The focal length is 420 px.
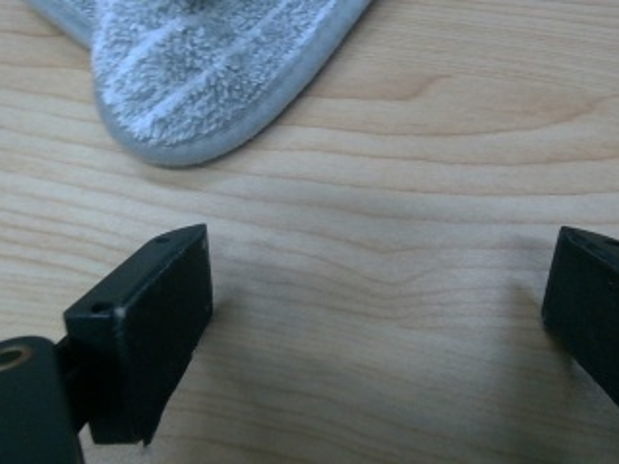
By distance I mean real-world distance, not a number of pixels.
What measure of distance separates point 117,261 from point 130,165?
0.031 metres

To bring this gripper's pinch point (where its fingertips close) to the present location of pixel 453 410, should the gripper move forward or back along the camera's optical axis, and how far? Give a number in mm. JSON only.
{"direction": "back", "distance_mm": 19}

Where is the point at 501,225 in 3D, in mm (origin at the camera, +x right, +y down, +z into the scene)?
(51, -2, 109)

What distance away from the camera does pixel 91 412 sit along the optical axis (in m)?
0.065

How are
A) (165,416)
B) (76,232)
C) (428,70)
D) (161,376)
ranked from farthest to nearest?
(428,70) > (76,232) > (165,416) > (161,376)

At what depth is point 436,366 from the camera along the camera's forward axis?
0.317 feet

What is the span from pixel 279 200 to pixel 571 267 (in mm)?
72

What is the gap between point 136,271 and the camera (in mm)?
72

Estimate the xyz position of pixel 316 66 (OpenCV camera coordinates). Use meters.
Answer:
(0.002, -0.052, 0.133)

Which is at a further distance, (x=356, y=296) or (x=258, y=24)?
(x=258, y=24)

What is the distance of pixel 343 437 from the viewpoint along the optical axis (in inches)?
3.63

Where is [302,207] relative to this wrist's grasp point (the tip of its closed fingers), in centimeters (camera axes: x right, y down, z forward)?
(-1.8, -1.3, 0.4)

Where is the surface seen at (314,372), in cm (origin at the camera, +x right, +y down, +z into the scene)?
(0.1, 3.2, 9.7)

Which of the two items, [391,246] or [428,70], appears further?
[428,70]

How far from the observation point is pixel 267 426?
9.4cm

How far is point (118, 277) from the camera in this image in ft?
0.231

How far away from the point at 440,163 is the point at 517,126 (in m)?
0.029

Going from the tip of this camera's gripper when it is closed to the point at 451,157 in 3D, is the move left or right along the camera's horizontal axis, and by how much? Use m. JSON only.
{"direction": "right", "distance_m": 0.025}

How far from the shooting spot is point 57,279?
0.363ft

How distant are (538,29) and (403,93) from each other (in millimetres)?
59

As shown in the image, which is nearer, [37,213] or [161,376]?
[161,376]

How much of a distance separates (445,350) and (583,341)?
30 mm

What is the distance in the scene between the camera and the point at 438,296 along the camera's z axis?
10.2 cm

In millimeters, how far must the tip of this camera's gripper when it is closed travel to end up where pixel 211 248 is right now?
42

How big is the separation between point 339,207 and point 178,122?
4.8 centimetres

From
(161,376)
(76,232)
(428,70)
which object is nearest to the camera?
(161,376)

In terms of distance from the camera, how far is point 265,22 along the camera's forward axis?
0.429 ft
